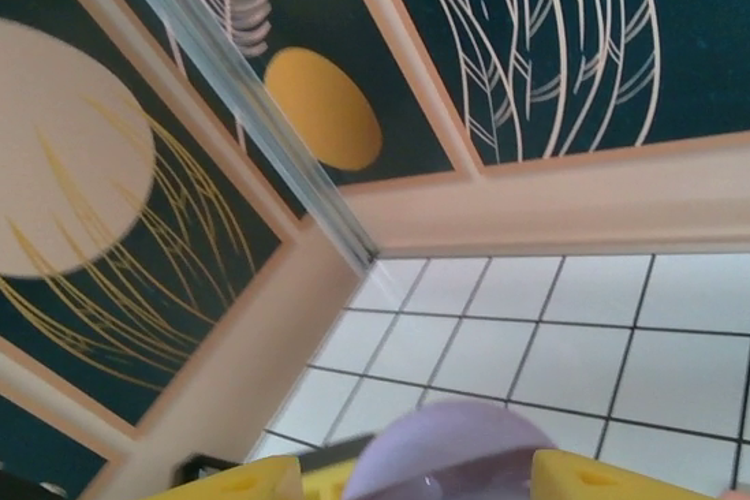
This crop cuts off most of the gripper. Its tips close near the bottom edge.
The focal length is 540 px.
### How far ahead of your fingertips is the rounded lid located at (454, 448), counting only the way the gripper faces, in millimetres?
11 millimetres.

